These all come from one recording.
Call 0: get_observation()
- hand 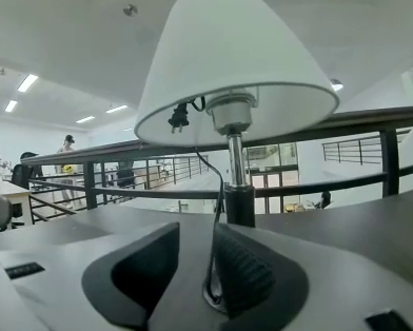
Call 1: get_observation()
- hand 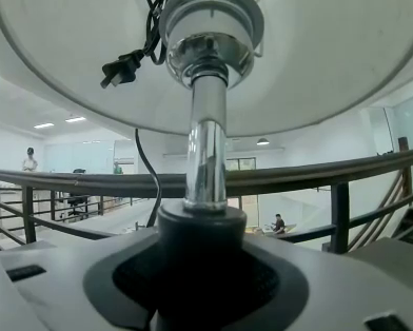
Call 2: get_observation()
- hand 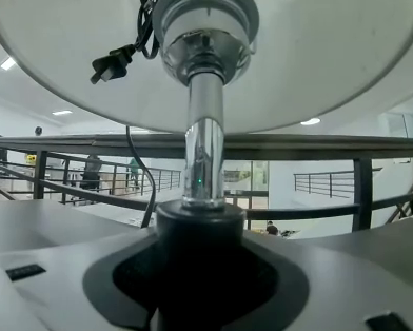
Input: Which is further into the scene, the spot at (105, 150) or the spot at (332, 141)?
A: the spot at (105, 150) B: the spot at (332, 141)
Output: A
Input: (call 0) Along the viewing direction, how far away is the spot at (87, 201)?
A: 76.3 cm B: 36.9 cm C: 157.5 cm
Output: A
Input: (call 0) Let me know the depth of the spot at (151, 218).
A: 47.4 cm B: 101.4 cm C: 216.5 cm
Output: A
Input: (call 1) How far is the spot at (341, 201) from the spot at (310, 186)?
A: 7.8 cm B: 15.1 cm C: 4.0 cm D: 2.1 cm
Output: B
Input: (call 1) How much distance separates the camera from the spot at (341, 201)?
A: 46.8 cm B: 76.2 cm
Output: A
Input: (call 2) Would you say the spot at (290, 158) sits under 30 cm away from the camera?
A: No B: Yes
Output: A
